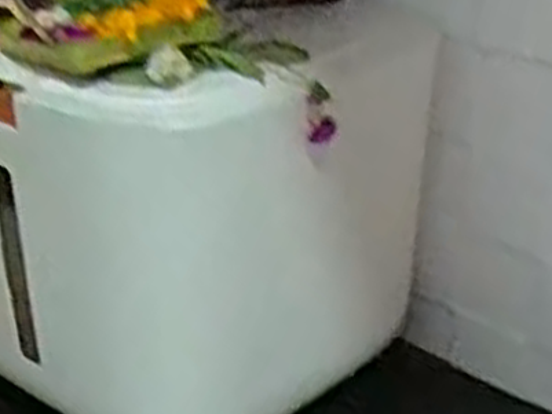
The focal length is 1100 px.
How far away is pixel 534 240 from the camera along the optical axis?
2.237 feet

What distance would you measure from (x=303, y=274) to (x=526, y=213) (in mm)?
155

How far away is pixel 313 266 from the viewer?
62.4 cm

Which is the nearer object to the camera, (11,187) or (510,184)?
(11,187)

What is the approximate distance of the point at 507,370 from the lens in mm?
715

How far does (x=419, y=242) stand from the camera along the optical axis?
73.5 centimetres

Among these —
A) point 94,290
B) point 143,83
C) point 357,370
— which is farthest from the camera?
point 357,370

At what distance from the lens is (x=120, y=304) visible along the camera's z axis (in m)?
0.640

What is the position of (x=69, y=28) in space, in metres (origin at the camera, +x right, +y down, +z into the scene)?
(-0.109, -0.094, 0.578)

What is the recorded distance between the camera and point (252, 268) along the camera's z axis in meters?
0.613

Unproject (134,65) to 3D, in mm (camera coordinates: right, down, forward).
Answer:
(-74, -74, 571)

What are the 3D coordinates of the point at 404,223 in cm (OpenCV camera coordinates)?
(8.2, 1.1, 71.3)

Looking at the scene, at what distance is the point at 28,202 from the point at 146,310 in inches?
3.62

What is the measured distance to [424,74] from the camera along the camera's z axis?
0.669 meters

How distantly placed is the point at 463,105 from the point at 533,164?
0.191ft

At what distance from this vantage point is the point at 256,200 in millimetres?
599

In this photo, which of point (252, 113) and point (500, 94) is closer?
point (252, 113)

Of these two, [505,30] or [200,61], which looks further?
[505,30]

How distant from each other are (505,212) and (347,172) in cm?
12.4

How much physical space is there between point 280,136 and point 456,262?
7.78 inches

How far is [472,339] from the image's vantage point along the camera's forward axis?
2.394 ft

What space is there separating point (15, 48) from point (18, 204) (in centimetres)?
8.7

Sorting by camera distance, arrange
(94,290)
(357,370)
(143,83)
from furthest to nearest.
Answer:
(357,370) → (94,290) → (143,83)
